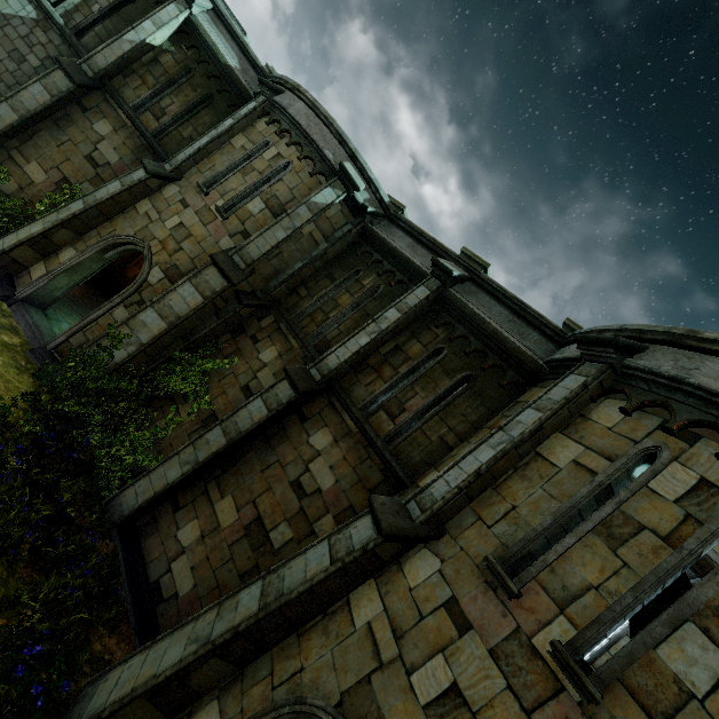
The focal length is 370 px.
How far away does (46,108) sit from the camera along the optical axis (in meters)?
11.5

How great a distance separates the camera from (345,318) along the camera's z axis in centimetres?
1000

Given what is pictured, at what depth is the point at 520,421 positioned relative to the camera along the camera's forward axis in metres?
5.82

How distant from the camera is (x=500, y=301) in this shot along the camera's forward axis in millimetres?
8662

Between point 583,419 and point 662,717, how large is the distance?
128 inches

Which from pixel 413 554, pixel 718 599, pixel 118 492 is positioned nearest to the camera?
pixel 718 599

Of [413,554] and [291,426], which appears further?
[291,426]

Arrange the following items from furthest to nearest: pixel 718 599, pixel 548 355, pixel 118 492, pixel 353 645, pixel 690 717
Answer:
pixel 118 492 → pixel 548 355 → pixel 353 645 → pixel 718 599 → pixel 690 717

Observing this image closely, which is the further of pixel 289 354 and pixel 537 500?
pixel 289 354

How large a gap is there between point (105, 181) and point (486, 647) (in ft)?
51.7

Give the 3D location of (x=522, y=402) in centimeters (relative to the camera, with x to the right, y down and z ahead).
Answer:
(319, 84, 717)

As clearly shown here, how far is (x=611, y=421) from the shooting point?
16.9 feet

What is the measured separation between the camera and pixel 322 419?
8696 millimetres

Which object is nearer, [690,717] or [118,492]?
[690,717]

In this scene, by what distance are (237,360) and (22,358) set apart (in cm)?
526

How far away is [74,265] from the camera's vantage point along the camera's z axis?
10.4 meters

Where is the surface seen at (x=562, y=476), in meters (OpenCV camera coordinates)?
(2.74, 1.58, 4.94)

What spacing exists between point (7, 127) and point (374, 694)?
16816 mm

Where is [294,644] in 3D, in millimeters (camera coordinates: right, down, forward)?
(-902, 3975, 5101)

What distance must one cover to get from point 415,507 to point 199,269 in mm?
8271

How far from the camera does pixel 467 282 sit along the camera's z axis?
364 inches

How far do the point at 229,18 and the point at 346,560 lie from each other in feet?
53.7

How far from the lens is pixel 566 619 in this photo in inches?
151
